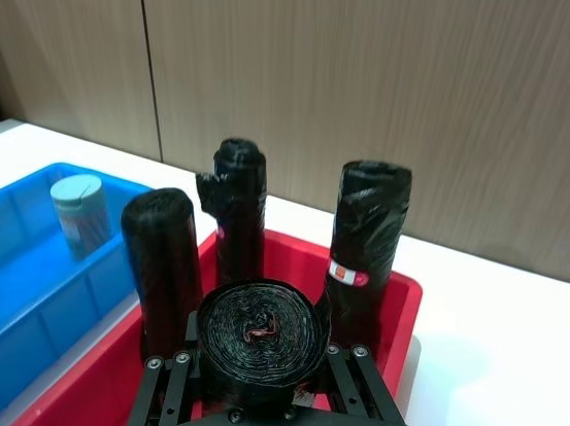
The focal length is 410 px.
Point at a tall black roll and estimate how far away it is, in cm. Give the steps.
Pixel: (159, 218)
Endpoints: (134, 276), (198, 269)
Apparent size = √((198 - 134)² + (276 - 269)²) = 64 px
True size ≈ 3.7 cm
Depth = focal length · true size / apparent size = 410 · 3.7 / 64 = 23.7 cm
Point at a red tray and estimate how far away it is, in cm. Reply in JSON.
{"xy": [86, 406], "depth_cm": 25.0}
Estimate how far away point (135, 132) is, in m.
0.625
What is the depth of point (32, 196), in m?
0.443
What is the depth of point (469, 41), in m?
0.354
